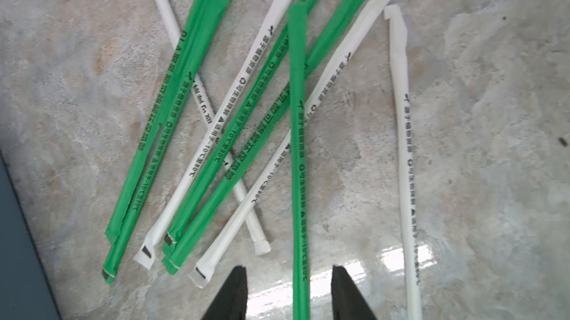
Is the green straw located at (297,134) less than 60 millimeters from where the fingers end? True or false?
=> False.
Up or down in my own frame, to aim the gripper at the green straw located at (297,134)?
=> Up.
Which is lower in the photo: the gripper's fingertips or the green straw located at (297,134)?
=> The gripper's fingertips.
